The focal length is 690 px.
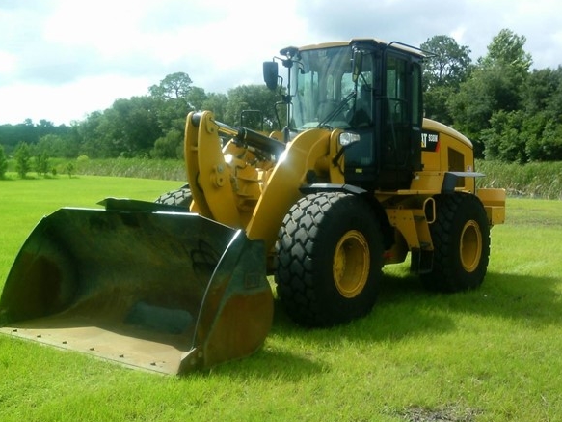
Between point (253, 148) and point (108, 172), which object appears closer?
point (253, 148)

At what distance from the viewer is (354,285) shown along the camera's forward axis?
597 cm

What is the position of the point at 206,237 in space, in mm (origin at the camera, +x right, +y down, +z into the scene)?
(-552, 193, 5147)

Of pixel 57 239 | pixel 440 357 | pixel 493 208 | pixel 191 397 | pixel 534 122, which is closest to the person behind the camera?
pixel 191 397

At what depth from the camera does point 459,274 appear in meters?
7.42

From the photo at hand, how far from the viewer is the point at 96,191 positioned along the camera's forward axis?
91.6ft

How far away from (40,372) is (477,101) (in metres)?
49.7

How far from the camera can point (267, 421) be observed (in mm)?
3750

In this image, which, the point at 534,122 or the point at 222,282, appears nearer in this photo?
the point at 222,282

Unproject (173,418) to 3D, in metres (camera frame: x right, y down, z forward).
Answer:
(-0.59, 1.12, 3.74)

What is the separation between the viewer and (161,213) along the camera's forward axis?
5.21m

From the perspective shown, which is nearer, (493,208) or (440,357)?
(440,357)

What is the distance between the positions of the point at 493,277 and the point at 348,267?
3.23 m

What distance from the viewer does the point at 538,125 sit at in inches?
1686

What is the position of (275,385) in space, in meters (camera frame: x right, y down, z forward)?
(-0.04, 1.08, 4.27)

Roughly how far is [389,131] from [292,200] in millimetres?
1592

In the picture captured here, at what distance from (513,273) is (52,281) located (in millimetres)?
5819

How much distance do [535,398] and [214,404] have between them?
197 cm

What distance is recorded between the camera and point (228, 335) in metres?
4.61

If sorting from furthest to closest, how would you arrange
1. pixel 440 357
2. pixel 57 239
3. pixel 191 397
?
pixel 57 239 → pixel 440 357 → pixel 191 397

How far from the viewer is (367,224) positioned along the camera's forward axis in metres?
5.98

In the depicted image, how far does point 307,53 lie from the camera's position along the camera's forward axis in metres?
7.24

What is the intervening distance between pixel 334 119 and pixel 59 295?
313 cm
